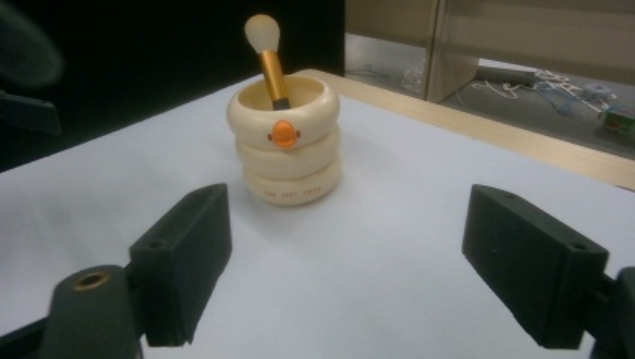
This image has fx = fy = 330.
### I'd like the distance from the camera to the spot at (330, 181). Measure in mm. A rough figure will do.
~314 millimetres.

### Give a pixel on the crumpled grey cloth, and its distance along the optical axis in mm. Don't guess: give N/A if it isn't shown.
N/A

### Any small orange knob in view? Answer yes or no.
Yes.

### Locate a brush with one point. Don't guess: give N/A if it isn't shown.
(268, 60)

